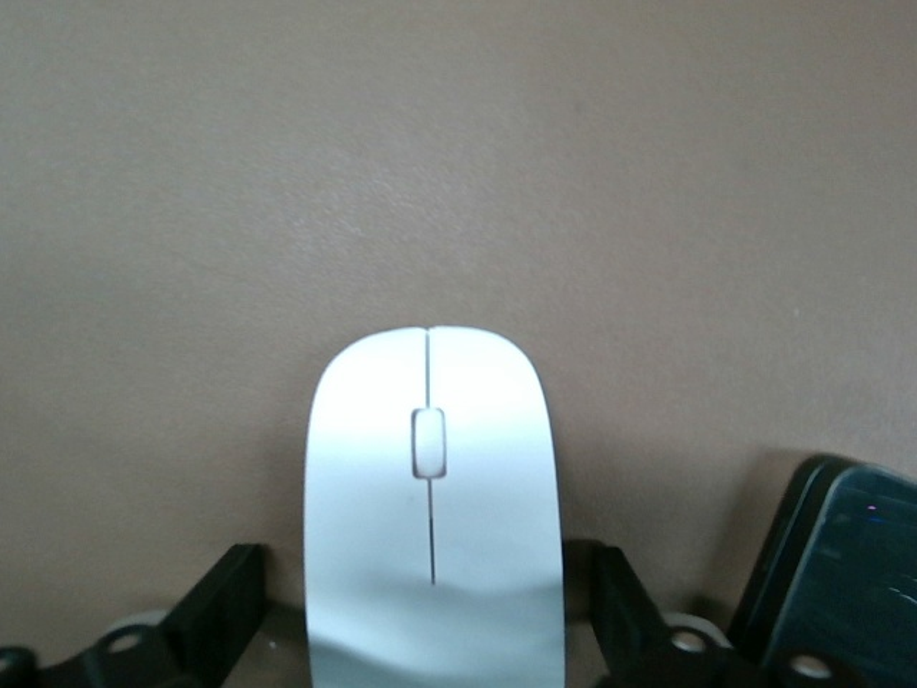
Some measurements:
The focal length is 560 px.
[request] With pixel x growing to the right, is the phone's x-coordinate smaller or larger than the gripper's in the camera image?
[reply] larger
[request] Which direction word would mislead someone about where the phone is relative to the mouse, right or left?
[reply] left
